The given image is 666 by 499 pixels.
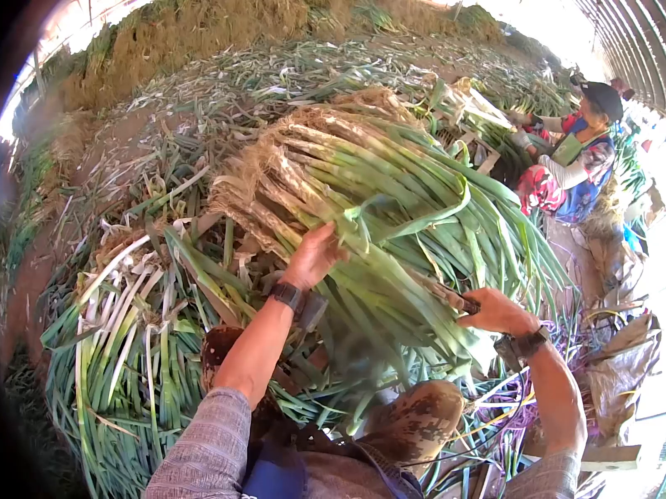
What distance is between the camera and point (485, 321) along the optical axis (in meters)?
0.345

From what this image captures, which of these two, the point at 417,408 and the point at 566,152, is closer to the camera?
the point at 417,408

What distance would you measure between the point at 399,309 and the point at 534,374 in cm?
30.6

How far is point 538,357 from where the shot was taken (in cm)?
26.7

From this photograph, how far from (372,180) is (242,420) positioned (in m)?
0.561

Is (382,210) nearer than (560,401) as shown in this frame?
No

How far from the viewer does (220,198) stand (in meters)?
0.708

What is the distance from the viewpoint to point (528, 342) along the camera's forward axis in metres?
0.284

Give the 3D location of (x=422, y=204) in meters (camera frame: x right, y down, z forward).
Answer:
(0.209, -0.107, 0.567)

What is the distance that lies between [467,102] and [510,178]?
1.623 feet

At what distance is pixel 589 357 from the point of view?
745 millimetres

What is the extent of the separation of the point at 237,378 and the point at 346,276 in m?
0.309

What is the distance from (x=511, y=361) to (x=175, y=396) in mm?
926

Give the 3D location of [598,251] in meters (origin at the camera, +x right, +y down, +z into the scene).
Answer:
(2.052, 0.006, 1.170)

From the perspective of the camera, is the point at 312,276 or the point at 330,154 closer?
the point at 312,276

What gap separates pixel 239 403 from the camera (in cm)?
26.9

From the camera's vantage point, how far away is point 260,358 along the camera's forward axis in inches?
13.86

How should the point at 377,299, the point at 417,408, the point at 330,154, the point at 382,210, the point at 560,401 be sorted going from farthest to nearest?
the point at 330,154, the point at 382,210, the point at 377,299, the point at 417,408, the point at 560,401

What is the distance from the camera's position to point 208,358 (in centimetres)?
39.5

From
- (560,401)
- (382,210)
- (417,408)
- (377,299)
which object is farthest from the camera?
(382,210)

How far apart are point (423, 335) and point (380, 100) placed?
858mm

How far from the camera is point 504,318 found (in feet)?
1.049

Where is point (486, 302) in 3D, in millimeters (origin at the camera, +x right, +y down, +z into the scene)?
(251, 89, 360)
